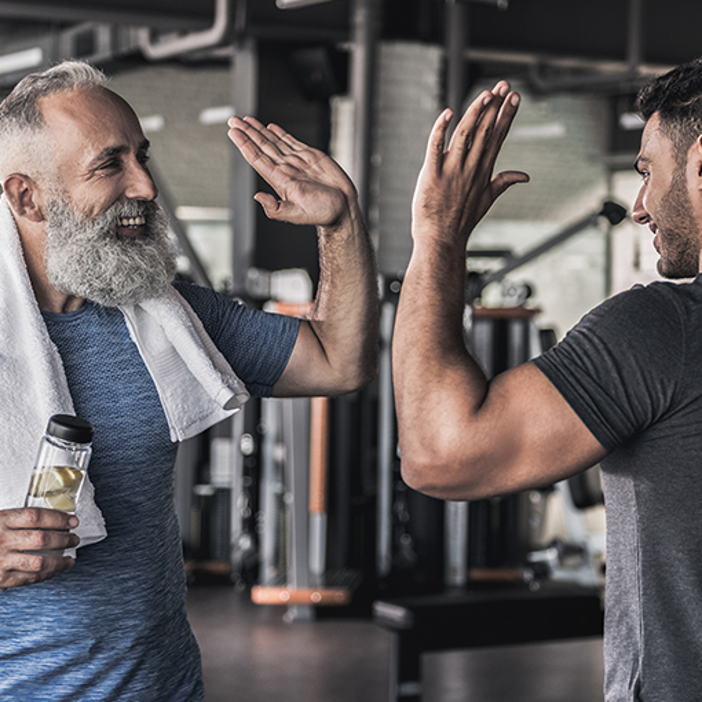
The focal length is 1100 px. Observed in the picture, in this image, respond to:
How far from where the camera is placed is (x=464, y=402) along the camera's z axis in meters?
1.26

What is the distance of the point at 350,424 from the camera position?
6.09m

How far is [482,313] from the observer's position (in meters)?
6.67

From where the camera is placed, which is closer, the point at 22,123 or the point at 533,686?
the point at 22,123

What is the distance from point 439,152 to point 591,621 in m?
3.48

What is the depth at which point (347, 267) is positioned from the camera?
1853 millimetres

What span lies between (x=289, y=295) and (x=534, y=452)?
4.83 m

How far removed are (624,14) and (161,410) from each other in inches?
258

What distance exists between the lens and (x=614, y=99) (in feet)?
32.3

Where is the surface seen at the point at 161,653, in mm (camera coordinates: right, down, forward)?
(-277, 442, 1608)

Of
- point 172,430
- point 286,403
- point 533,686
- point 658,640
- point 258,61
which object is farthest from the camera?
point 258,61

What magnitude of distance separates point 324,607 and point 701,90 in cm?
495

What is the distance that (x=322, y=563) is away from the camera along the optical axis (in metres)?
5.94

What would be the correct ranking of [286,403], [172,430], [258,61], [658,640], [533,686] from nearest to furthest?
1. [658,640]
2. [172,430]
3. [533,686]
4. [286,403]
5. [258,61]

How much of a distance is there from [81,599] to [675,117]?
102 cm

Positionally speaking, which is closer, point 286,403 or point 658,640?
point 658,640

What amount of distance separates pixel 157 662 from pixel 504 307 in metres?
5.28

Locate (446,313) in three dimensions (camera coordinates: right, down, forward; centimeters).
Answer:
(12, -5, 134)

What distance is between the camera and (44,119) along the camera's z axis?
1.70 m

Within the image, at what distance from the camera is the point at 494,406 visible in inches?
49.6

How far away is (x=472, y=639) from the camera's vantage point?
4.28 meters

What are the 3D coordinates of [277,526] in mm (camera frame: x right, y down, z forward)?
(-406, 967, 6064)

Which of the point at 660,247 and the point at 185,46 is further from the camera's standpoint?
the point at 185,46
